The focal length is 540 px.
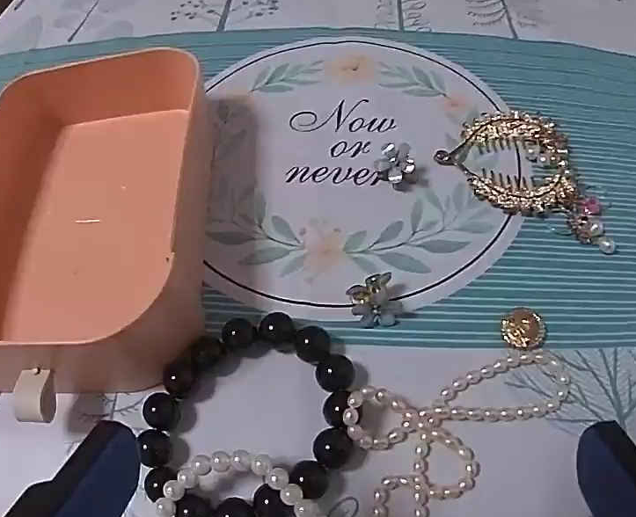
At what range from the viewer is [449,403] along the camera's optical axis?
0.207 m

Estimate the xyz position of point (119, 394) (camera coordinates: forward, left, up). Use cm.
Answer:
(21.8, 8.7, -5.8)

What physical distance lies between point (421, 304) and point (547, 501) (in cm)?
10.0

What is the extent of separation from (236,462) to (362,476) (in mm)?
49

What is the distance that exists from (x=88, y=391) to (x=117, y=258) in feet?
0.226

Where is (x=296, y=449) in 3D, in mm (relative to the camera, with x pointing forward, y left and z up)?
(201, 9, -74)

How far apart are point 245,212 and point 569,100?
0.688 feet

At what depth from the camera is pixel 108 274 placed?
0.249m

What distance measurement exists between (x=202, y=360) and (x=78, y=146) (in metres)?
0.171

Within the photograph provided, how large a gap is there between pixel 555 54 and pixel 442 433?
0.894ft

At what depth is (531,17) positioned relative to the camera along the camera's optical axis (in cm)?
35.4

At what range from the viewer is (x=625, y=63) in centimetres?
32.5

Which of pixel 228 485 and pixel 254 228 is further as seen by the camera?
pixel 254 228

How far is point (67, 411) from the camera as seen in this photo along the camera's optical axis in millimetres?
213

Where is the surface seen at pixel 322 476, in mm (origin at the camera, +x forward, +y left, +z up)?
(186, -1, -79)

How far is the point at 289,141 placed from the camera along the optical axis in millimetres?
291

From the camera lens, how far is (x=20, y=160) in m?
0.285

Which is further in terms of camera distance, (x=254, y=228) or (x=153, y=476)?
(x=254, y=228)

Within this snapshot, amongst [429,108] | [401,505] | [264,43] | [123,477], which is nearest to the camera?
[123,477]

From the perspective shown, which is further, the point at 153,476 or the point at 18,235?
the point at 18,235

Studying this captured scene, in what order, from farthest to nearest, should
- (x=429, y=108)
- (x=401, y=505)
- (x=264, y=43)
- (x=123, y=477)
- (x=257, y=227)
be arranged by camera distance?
1. (x=264, y=43)
2. (x=429, y=108)
3. (x=257, y=227)
4. (x=401, y=505)
5. (x=123, y=477)

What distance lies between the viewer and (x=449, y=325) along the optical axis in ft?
0.740

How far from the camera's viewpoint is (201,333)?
9.02 inches
